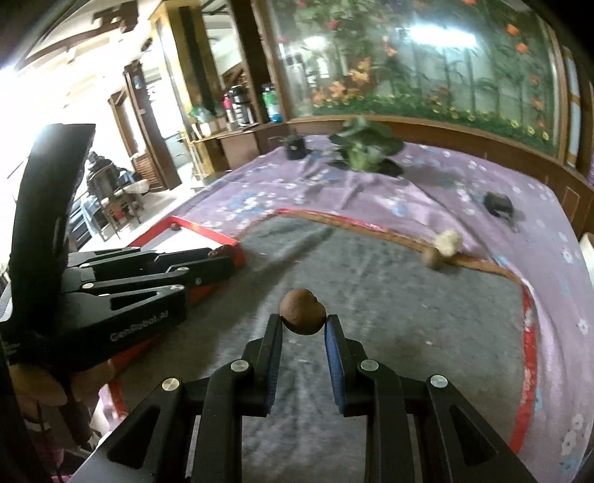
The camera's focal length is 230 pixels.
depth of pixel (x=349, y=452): 11.9 cm
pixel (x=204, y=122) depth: 166.1 cm
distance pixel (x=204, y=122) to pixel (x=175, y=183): 212.8 cm
